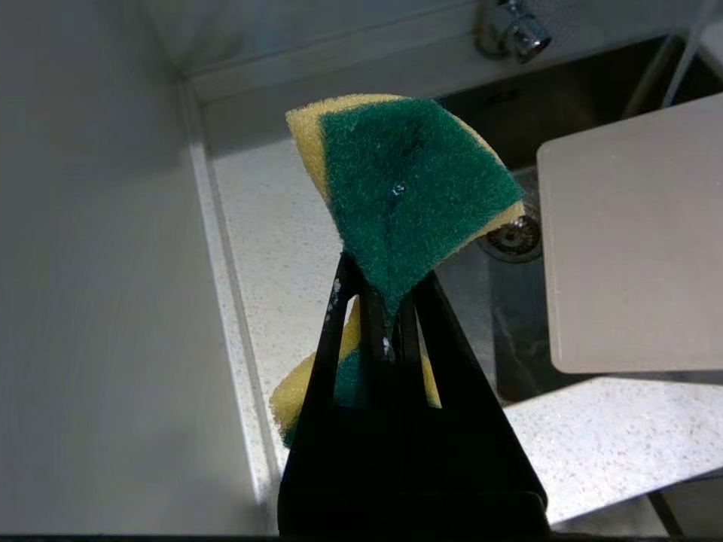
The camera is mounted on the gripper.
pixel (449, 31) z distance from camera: 68.4 cm
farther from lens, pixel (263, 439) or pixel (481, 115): Pixel (481, 115)
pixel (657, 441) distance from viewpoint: 42.2 cm
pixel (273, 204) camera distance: 57.3 cm
